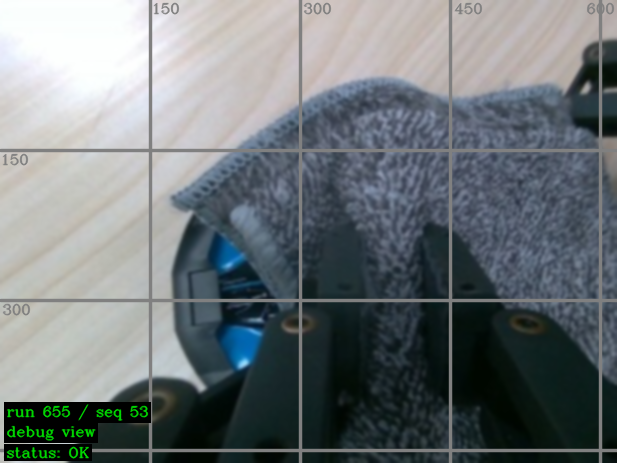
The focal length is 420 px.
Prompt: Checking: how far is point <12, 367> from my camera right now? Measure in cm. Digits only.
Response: 15.8

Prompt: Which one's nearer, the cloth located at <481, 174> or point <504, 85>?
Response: cloth located at <481, 174>

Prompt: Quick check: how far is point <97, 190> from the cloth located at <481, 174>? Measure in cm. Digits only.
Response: 15.4

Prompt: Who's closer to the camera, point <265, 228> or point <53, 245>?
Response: point <265, 228>

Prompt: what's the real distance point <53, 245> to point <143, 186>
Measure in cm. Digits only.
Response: 4.1

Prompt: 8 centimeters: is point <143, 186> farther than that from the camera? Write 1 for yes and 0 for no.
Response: 1

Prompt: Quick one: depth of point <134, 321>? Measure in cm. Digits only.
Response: 16.5

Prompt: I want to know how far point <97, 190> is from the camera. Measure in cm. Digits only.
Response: 18.6

